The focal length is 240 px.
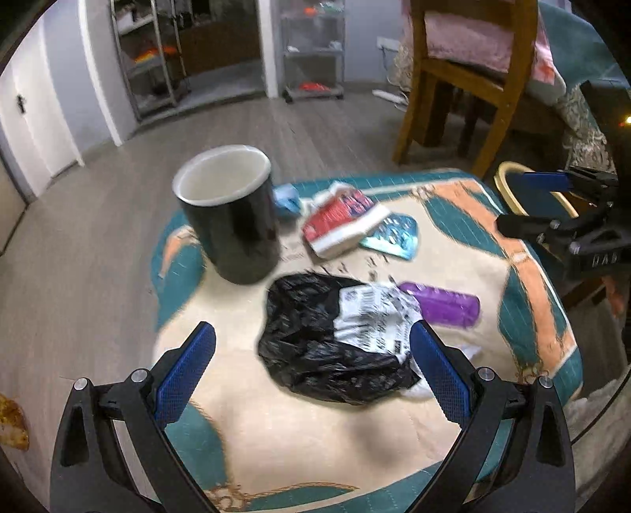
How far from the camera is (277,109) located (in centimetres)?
113.9

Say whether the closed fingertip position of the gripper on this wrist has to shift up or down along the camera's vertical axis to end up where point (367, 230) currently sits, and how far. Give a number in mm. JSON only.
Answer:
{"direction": "up", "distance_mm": 65}

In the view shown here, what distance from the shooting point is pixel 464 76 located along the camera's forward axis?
0.37 metres

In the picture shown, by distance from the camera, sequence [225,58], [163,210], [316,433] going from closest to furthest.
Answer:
[316,433] < [163,210] < [225,58]

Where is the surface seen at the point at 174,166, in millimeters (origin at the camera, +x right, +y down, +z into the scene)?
(-576, -382, 840)

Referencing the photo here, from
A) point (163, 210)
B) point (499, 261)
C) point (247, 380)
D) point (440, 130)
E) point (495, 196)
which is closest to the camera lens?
point (247, 380)

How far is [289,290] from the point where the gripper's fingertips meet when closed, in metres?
0.06

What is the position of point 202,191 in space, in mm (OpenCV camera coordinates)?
(-102, -62, 204)

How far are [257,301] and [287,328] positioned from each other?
0.08 meters

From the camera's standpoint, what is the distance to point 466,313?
0.642 feet

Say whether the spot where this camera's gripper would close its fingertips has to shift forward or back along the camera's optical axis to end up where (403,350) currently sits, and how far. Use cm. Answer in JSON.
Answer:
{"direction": "forward", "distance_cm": 3.2}

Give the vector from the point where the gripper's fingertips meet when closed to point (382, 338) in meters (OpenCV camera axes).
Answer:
(0.052, 0.024, 0.037)

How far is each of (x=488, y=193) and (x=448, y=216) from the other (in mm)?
123

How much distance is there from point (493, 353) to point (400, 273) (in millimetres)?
140

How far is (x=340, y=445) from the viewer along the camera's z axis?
152mm

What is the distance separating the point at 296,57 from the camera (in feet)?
3.25

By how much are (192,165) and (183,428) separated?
0.23 meters

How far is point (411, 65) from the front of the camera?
2.060 feet

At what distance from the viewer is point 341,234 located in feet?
0.83

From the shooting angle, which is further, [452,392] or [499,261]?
[499,261]

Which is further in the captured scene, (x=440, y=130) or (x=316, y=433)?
(x=440, y=130)

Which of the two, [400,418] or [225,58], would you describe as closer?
[400,418]

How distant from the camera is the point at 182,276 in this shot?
0.809ft

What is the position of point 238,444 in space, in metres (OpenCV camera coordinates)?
(-0.061, 0.153, 0.149)

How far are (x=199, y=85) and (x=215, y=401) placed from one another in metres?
2.86

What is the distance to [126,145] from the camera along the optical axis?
1116 millimetres

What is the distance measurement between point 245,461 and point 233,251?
0.18 m
